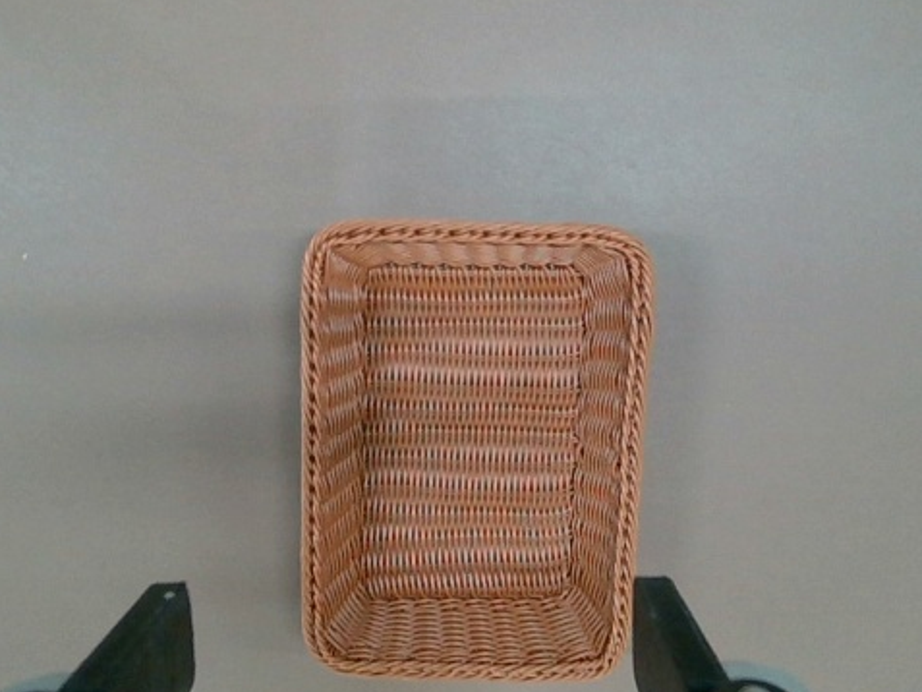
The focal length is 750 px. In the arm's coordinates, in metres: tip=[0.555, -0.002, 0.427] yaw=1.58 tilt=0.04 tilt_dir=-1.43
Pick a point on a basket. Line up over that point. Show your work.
Basket: pixel (474, 455)
Where the gripper would land: (463, 332)
Offset right in the picture ≈ 0.006 m
Offset up in the picture ≈ -0.099 m
Picture right, in the arm's axes = (cos(yaw), sin(yaw)) = (cos(1.58), sin(1.58)) = (-0.009, 1.000)
Picture up, in the arm's axes = (-sin(yaw), cos(yaw)) = (-1.000, -0.009)
Move = offset right × picture right + offset up × picture up = 0.006 × (-0.009, 1.000) + (-0.099) × (-1.000, -0.009) = (0.099, 0.007) m
New position = tip + move = (0.555, -0.002) + (0.099, 0.007) = (0.654, 0.005) m
Length of the move = √(0.099² + 0.007²) = 0.099 m
Lined up to begin with (within 0.02 m)? 0.099 ≥ 0.02, so no
